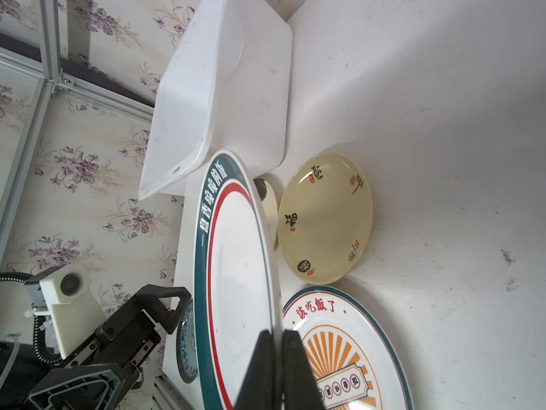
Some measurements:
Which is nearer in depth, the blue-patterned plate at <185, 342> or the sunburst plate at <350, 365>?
the sunburst plate
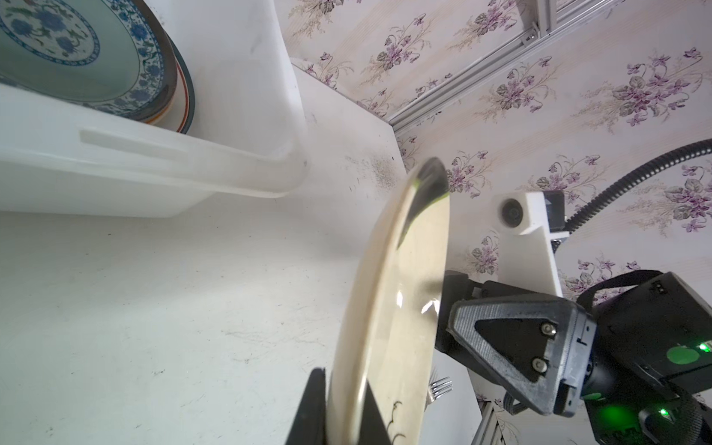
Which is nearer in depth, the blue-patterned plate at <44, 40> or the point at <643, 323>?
the blue-patterned plate at <44, 40>
